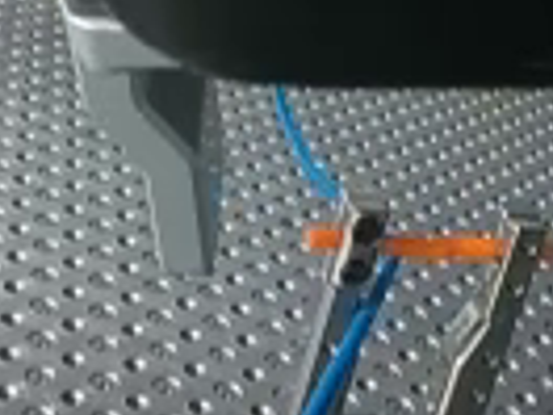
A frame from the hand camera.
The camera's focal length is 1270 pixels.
Q1. Which is nearer to the camera, would you say: the clip at (425, 249) or the surface at (102, 157)? Reply in plain English.
A1. The clip at (425, 249) is closer to the camera.

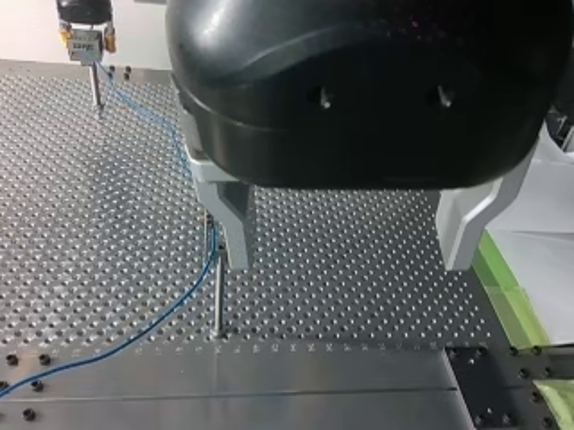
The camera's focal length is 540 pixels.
Q2. Which is nearer to the camera, would you say: the surface at (122, 151) or the slim metal post at (219, 303)? Reply in plain English.
A2. The slim metal post at (219, 303) is closer to the camera.

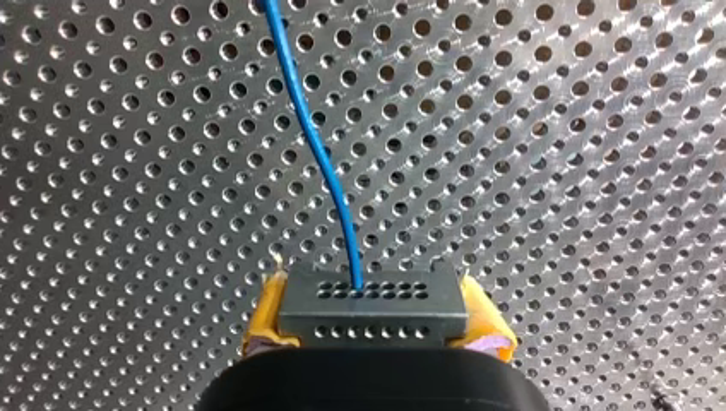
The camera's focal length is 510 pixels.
Q3. Which is nearer to the camera, would you say: the perforated table at (557, 172) or the connector at (372, 302)? Reply in plain English.
A3. The connector is closer to the camera.

